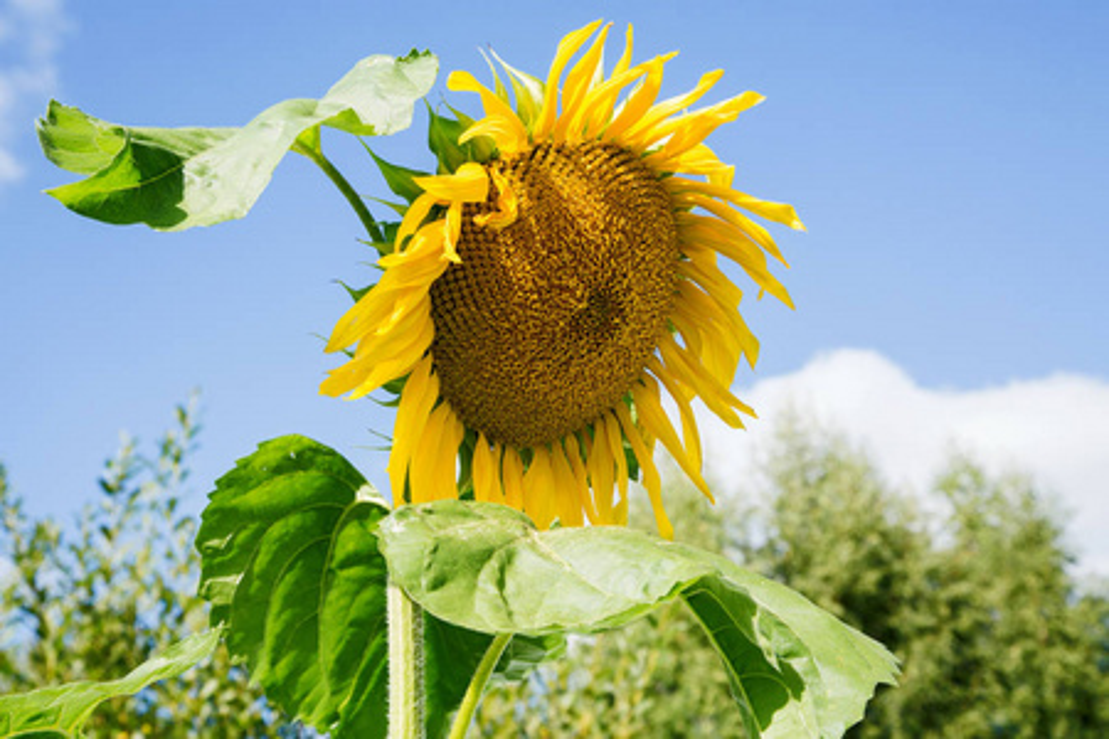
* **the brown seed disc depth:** 32in.
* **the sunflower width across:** 9in.
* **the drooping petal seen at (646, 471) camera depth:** 34in.
